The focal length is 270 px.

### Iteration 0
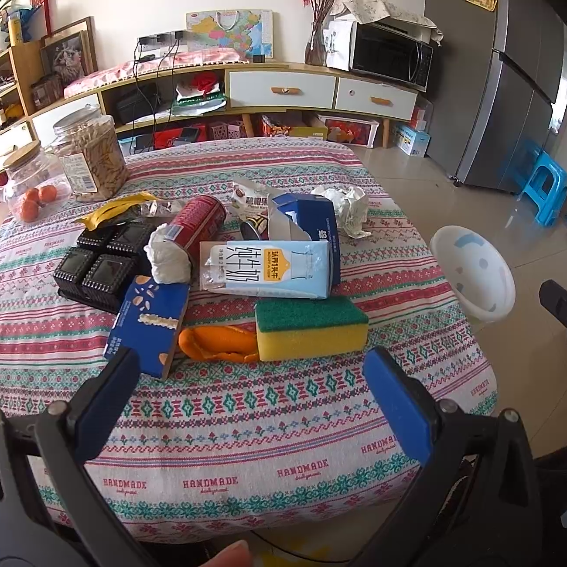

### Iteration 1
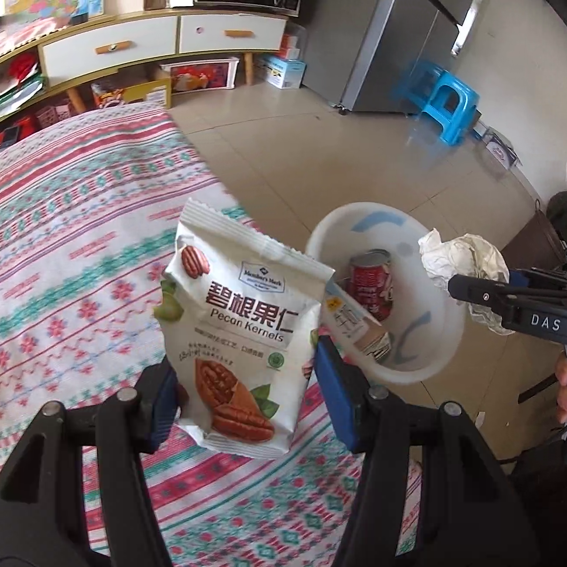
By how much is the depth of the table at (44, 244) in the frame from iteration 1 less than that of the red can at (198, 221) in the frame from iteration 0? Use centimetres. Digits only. 10.7
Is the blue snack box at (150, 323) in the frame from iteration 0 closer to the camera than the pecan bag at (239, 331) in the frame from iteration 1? No.
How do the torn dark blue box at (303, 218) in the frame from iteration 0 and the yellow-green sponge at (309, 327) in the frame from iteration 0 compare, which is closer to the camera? yellow-green sponge
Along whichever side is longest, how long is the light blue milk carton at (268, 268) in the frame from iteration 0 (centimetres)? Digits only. 11.5
